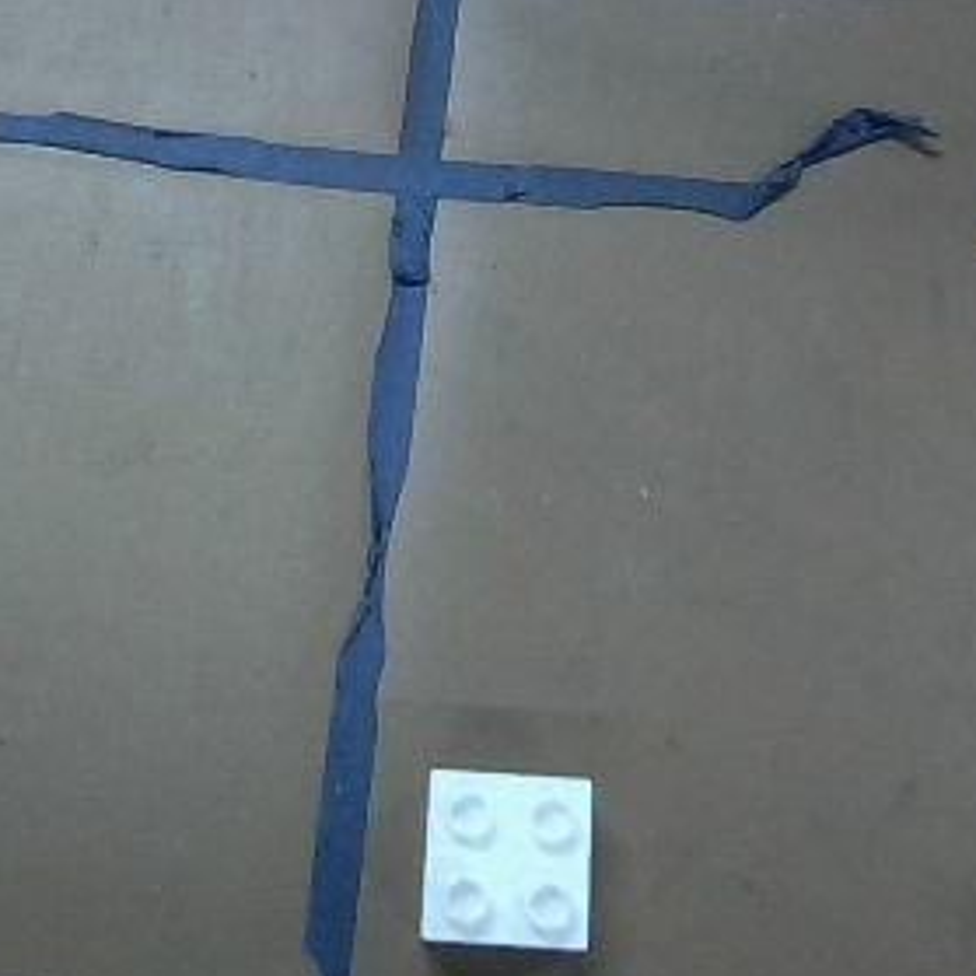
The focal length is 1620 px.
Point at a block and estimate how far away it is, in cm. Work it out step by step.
Pixel: (508, 837)
Edge pixels: (504, 944), (514, 773)
Size in the image = sqrt((514 - 504)^2 + (944 - 773)^2) = 171 px
Physical size ≈ 3.2 cm
Distance from the camera = focal length * physical size / size in the image = 1620 * 3.2 / 171 = 30.3 cm
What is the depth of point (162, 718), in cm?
33.8
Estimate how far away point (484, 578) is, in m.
0.347
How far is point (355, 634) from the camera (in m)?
0.344
